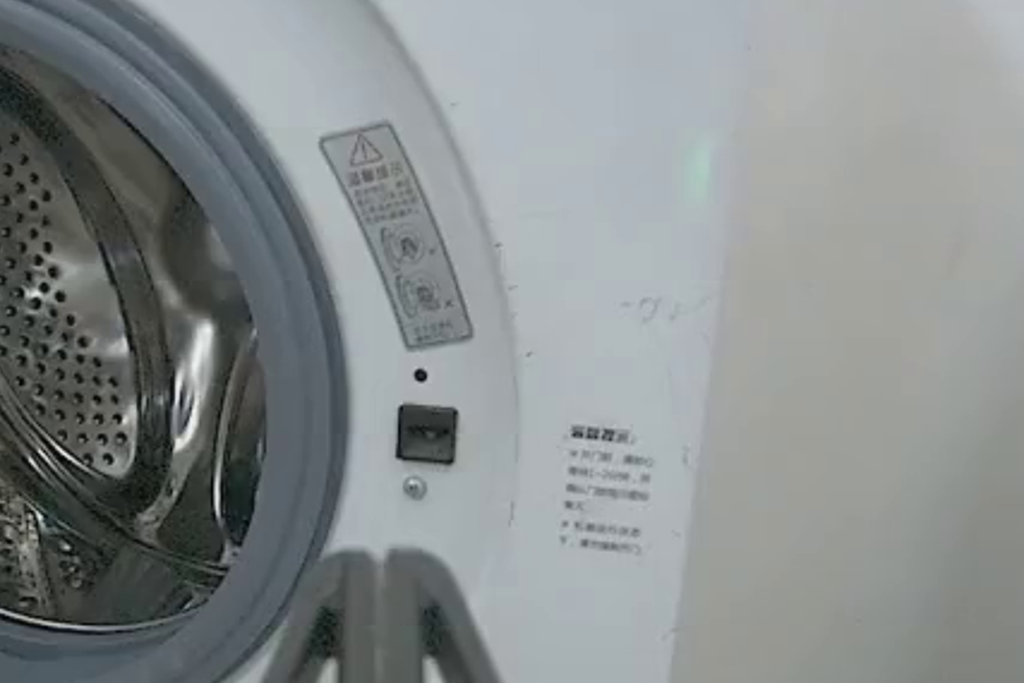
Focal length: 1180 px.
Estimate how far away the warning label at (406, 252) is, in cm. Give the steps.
Actual size ≈ 8.0 cm
Opposite edges: (355, 129), (445, 344)
Size in pixels = √((445 − 355)² + (344 − 129)²) = 233 px
Depth = focal length × actual size / size in pixels = 1180 × 8.0 / 233 = 40.5 cm
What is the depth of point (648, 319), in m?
0.39
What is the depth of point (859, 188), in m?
0.81
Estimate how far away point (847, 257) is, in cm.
83.0
